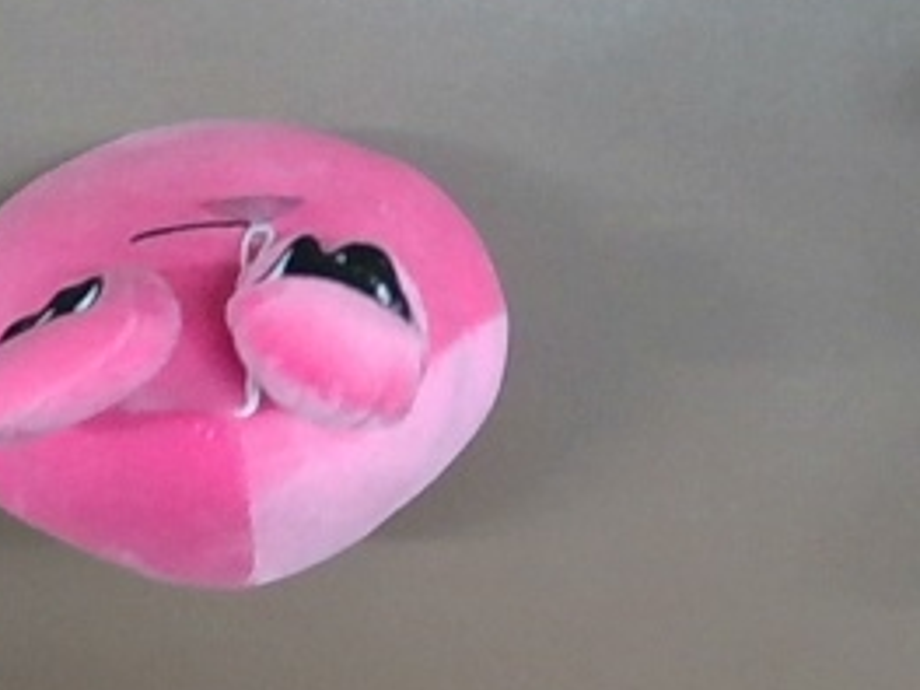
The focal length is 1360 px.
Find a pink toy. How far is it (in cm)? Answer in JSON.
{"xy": [222, 341], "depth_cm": 36.0}
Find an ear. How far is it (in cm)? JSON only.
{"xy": [64, 362], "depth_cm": 31.4}
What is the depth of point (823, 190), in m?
0.510
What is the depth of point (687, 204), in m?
0.510
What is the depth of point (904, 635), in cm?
55.9
